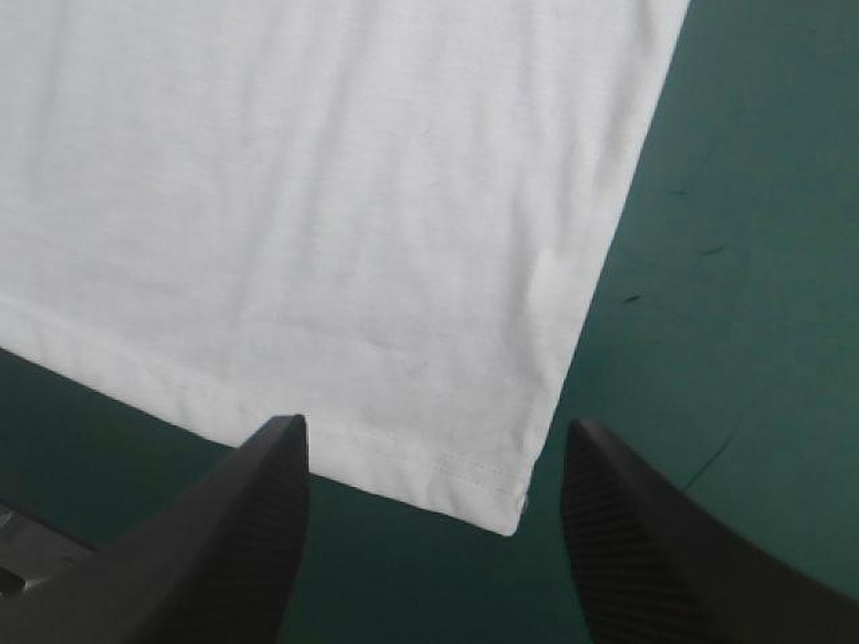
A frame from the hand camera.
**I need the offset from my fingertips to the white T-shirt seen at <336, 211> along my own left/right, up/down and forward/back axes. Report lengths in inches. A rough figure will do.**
Left 1in / up 1in / forward 6in.

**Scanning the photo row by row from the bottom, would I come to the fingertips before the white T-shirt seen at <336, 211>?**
Yes.

